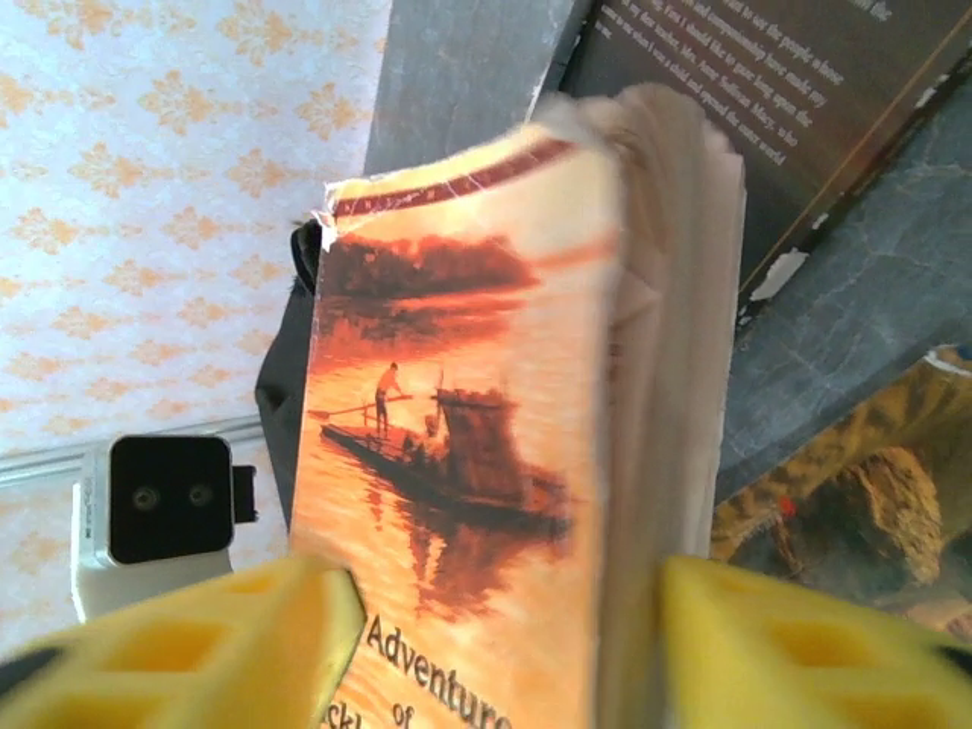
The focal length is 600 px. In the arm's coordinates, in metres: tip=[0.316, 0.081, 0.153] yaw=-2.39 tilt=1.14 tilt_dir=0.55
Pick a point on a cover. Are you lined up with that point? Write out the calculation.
Cover: at (456, 441)
Spot straight below the gripper: (530, 572)
Error right in the picture ≈ -0.027 m
Error up in the picture ≈ 0.013 m
Picture right, in the arm's axes = (cos(yaw), sin(yaw)) = (cos(-2.39), sin(-2.39)) = (-0.731, -0.683)
Picture up, in the arm's axes = (-sin(yaw), cos(yaw)) = (0.683, -0.731)
Move = error right × picture right + error up × picture up = -0.027 × (-0.731, -0.683) + 0.013 × (0.683, -0.731) = (0.029, 0.009) m
New position = tip + move = (0.316, 0.081) + (0.029, 0.009) = (0.345, 0.090) m
Length of the move = √(0.029² + 0.009²) = 0.030 m
Lined up (within 0.02 m)? 0.030 ≥ 0.02, so no
